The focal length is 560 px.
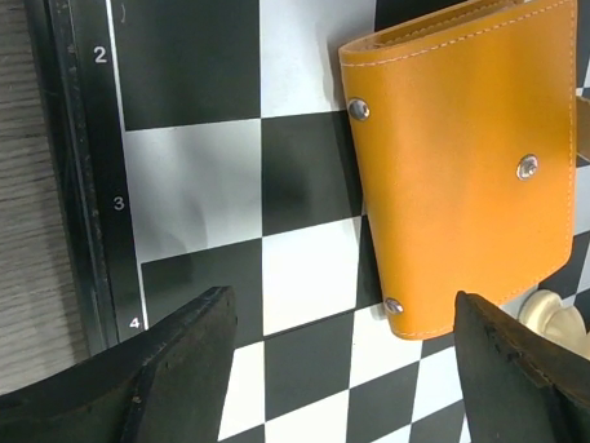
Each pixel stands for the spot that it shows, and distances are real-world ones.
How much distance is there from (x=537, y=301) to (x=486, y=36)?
145 mm

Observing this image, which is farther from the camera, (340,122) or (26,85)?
(340,122)

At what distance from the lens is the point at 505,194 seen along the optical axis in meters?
0.177

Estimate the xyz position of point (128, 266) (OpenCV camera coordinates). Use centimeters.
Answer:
(-4.3, 1.2, 15.0)

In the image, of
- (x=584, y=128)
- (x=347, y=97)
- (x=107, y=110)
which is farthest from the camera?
(x=584, y=128)

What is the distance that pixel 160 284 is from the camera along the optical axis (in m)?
0.156

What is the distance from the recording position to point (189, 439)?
10.9cm

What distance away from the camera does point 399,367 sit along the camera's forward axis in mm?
222

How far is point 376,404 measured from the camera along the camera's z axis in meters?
0.224

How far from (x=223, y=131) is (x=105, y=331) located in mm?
62

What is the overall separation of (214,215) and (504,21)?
96 mm

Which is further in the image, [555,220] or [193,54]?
[555,220]

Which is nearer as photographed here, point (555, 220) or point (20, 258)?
point (20, 258)

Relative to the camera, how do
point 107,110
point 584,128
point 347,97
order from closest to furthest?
point 107,110
point 347,97
point 584,128

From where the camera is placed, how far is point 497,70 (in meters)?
0.156

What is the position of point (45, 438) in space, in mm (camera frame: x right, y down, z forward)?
(-26, 23, 60)

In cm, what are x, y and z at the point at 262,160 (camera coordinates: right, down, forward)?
(-0.8, -1.7, 15.7)

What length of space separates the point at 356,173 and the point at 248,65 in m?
0.050

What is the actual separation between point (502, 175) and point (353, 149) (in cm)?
4.9

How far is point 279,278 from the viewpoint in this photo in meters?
0.175

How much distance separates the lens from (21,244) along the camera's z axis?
0.155 meters

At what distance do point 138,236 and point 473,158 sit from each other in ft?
0.323

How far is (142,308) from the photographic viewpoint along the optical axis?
0.156m
